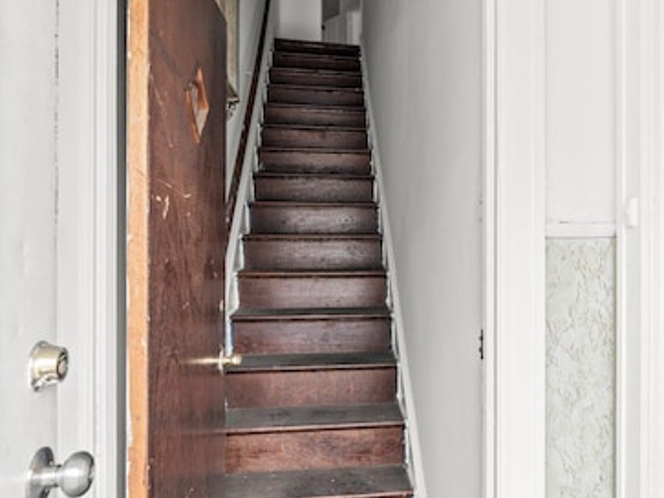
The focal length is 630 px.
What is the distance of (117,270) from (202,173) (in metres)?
0.43

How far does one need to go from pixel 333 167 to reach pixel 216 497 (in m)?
2.49

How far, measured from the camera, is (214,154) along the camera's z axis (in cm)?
196

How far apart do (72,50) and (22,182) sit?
0.39 m

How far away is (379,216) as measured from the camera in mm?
3800

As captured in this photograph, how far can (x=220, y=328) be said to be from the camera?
6.70 feet

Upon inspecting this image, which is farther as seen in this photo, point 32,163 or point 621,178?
point 621,178

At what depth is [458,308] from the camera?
6.09ft

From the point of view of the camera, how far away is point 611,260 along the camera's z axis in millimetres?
1364

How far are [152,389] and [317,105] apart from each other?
3.71 m

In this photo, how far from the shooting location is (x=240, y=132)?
3.81m

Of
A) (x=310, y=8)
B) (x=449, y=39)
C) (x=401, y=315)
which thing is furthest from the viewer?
(x=310, y=8)

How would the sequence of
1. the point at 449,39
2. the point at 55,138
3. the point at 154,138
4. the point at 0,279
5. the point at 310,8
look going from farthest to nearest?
the point at 310,8 → the point at 449,39 → the point at 154,138 → the point at 55,138 → the point at 0,279

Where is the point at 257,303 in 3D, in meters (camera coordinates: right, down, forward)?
(-0.38, 0.28, 3.39)

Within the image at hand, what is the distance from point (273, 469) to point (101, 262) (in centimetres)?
166

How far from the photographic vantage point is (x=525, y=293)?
4.40 feet

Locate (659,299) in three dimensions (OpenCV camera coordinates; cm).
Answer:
(68, 11, 125)

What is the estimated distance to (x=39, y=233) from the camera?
100 cm

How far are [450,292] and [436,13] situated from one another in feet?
3.30

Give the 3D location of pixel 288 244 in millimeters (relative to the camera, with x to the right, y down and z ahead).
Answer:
(-230, -28, 3541)

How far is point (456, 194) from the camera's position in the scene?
6.21 feet

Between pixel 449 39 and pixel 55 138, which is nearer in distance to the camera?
pixel 55 138

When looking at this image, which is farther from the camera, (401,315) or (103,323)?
(401,315)
